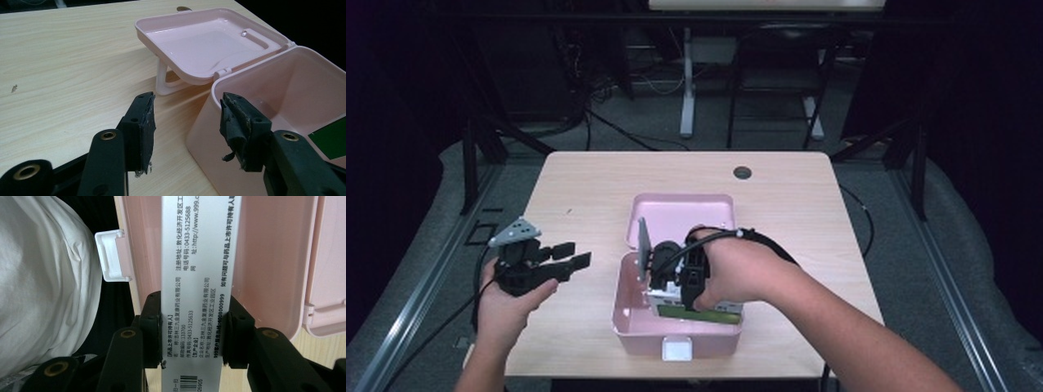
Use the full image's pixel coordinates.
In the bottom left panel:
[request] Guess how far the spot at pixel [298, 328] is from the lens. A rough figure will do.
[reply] Roughly 18 cm
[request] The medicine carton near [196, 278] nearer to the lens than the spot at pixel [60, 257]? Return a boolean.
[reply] True
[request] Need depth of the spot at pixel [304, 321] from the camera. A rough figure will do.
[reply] Roughly 17 cm
